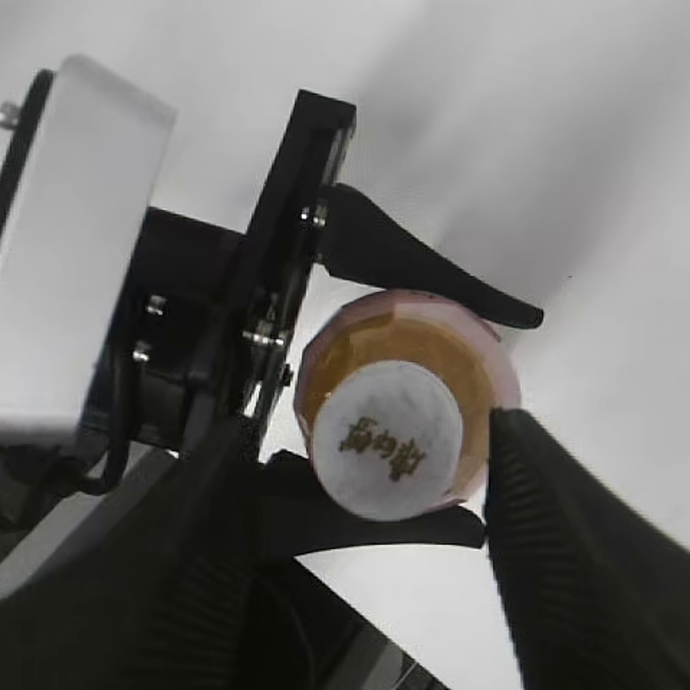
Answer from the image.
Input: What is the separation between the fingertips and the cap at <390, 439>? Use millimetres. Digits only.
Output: 16
